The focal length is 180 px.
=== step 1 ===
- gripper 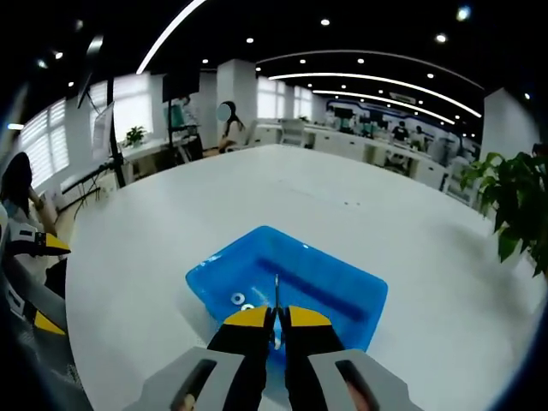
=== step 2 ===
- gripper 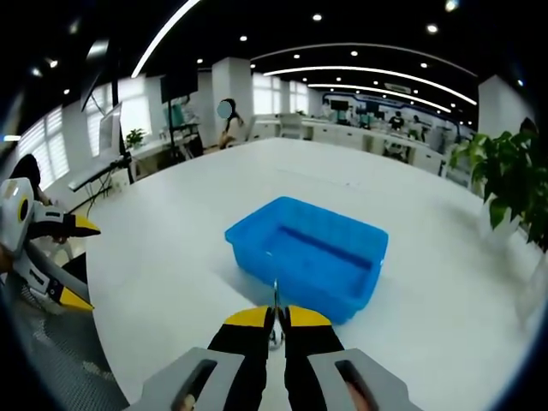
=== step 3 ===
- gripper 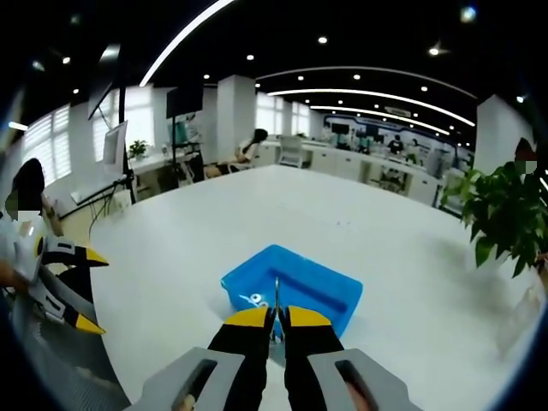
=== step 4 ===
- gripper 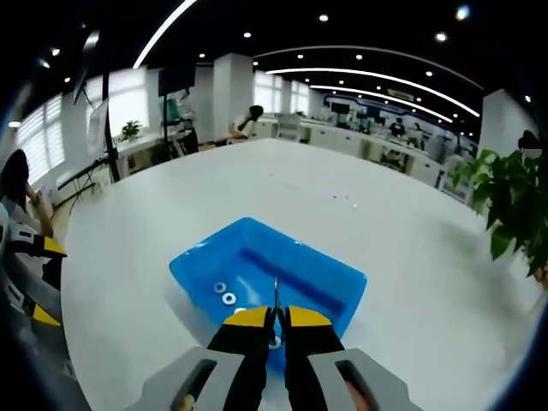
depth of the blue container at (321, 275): 0.19 m
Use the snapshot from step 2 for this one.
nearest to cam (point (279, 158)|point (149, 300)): Point (149, 300)
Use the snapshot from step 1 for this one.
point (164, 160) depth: 2.03 m
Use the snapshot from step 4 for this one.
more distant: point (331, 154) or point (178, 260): Point (331, 154)
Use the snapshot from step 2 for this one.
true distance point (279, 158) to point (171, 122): 1.46 m
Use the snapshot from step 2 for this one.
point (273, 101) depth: 4.89 m
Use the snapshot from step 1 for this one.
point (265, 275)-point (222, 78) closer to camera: Point (265, 275)
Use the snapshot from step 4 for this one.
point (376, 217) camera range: 0.35 m
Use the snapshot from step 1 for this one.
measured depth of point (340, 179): 0.56 m
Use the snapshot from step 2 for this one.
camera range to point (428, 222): 0.30 m
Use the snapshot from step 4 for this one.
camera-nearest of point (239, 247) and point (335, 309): Point (335, 309)
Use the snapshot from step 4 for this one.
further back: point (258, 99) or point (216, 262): Point (258, 99)
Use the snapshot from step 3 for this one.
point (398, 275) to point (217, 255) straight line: 0.38 m
